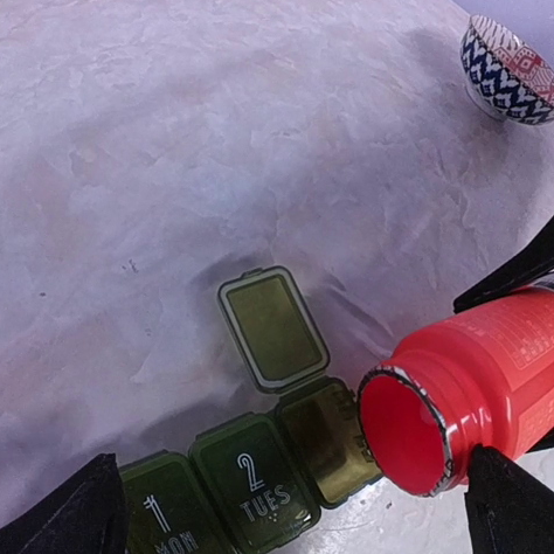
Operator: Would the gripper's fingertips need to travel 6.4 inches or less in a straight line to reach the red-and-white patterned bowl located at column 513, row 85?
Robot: No.
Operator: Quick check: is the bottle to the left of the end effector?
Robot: No.
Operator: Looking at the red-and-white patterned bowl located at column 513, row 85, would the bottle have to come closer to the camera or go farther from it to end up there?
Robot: farther
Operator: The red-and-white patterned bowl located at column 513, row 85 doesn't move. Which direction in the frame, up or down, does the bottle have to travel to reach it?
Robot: up
